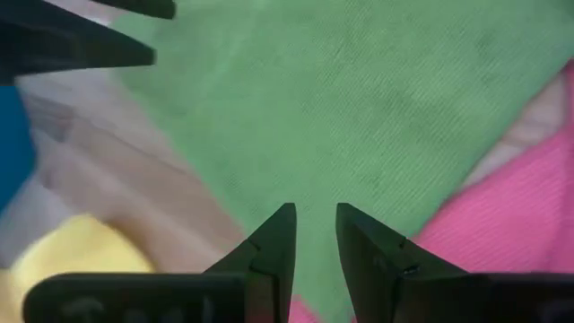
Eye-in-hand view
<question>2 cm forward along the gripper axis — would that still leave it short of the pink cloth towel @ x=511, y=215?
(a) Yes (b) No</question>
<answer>(b)</answer>
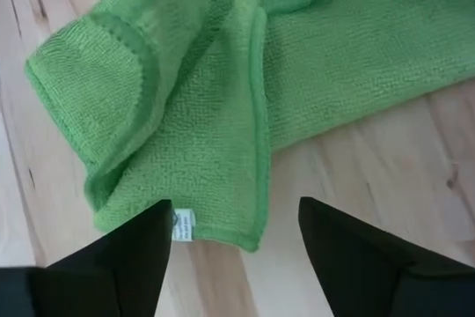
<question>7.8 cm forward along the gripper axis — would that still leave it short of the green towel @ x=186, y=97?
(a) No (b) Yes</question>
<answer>(a)</answer>
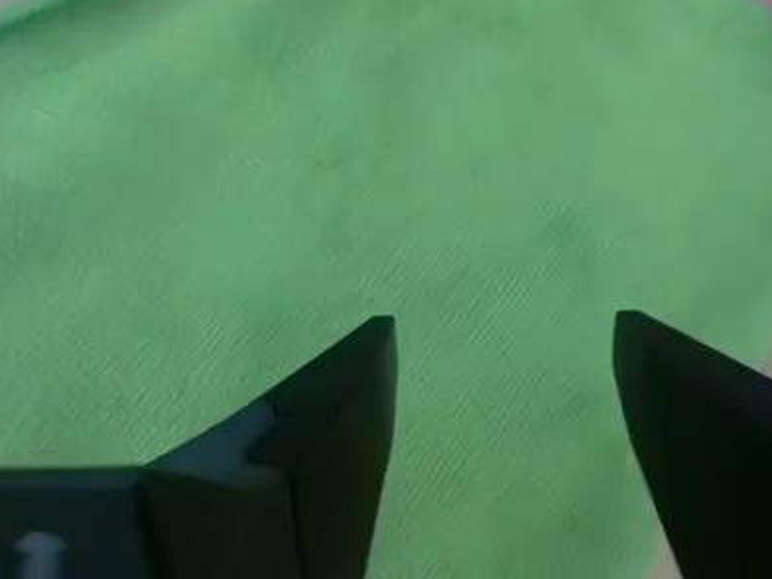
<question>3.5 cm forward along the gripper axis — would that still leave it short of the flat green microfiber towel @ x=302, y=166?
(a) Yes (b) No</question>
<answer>(a)</answer>
